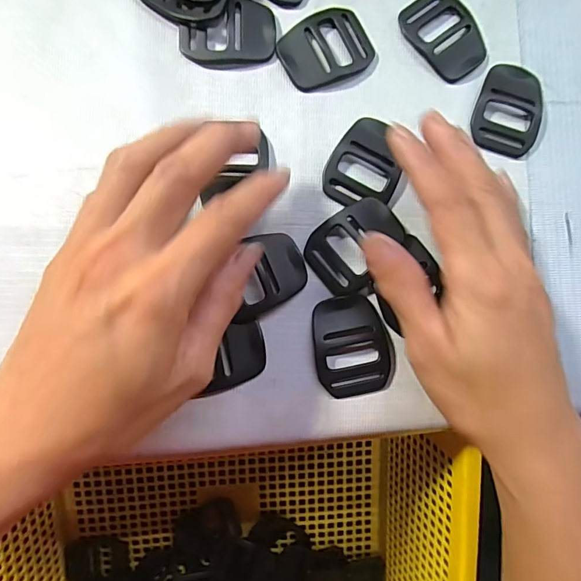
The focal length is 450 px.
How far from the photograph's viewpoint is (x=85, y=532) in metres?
0.339

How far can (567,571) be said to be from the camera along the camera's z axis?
7.03 inches

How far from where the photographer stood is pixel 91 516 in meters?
0.338

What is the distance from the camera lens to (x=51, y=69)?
0.735 ft

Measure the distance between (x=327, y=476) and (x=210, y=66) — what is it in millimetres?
295

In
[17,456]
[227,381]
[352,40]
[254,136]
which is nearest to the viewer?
[17,456]

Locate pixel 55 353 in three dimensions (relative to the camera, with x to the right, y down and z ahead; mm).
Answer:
(-78, 21, 151)

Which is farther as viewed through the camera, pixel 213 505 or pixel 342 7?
pixel 213 505

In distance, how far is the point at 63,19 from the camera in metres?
0.227

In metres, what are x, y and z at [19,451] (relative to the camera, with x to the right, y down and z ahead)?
(-0.089, 0.053, 0.149)

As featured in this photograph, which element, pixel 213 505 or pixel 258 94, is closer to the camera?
pixel 258 94

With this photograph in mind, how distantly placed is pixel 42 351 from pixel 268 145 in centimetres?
13.9

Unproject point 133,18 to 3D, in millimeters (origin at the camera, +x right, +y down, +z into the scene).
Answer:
(-78, -135, 228)

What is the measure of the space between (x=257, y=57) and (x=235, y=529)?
0.327m

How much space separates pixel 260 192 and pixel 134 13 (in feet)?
0.416

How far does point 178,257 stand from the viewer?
6.13 inches

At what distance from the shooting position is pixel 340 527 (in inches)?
14.21

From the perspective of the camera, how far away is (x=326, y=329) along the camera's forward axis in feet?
0.710

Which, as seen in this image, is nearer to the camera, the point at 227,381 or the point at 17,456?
the point at 17,456

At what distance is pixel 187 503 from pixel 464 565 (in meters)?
0.201

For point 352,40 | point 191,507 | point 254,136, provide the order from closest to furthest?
point 254,136 → point 352,40 → point 191,507

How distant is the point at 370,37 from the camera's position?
0.777 feet

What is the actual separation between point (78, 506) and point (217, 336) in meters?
0.245
